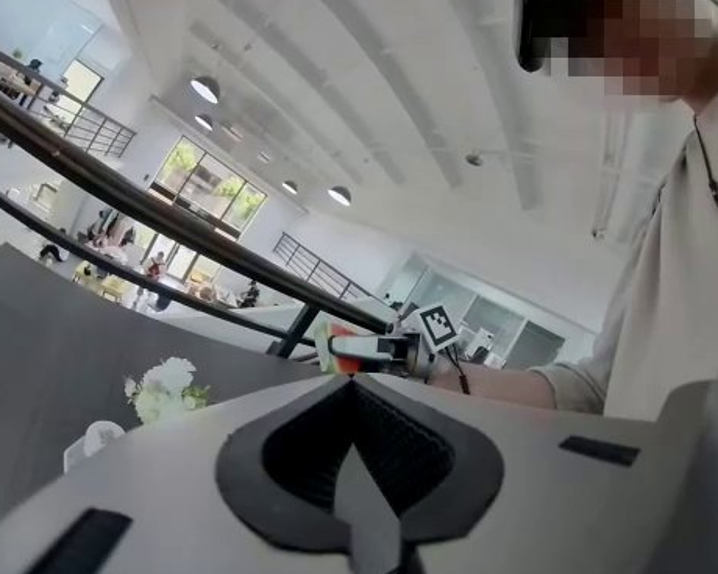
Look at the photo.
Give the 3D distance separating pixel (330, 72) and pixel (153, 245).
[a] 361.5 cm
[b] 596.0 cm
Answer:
b
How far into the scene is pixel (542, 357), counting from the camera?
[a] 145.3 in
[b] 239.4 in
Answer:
a
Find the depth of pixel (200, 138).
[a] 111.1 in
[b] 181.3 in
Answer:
b
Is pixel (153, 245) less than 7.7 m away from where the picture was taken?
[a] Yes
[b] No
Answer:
a
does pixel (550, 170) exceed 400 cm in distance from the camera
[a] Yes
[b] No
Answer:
b
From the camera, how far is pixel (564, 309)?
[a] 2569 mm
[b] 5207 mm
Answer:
a
